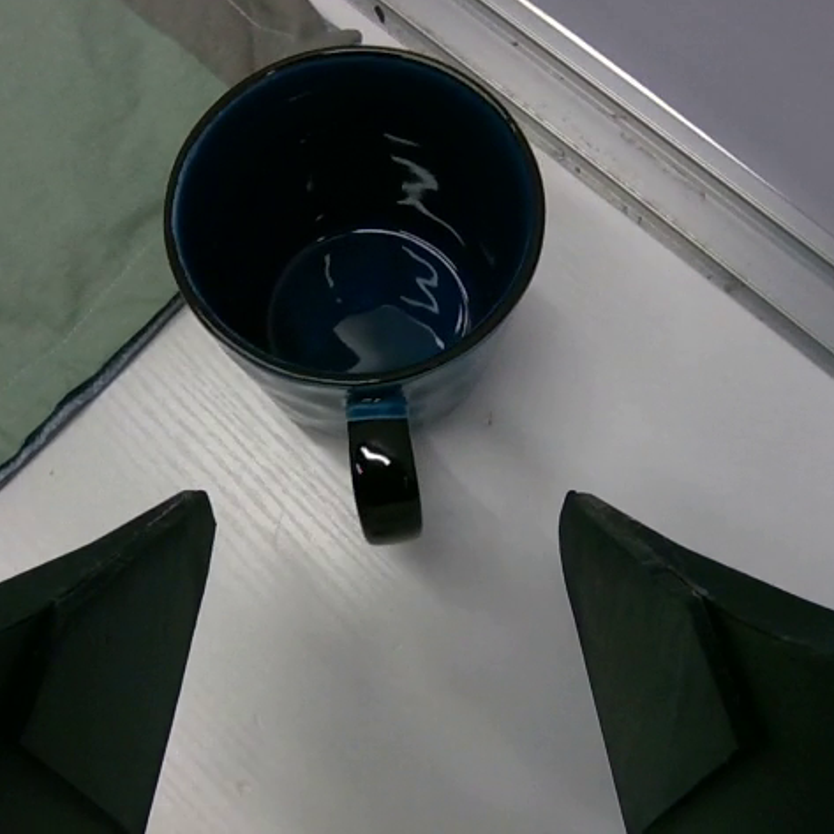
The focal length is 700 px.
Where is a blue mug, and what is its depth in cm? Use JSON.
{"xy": [353, 217], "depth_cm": 23.0}
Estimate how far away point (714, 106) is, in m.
0.238
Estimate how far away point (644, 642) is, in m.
0.098
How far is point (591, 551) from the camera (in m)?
0.123
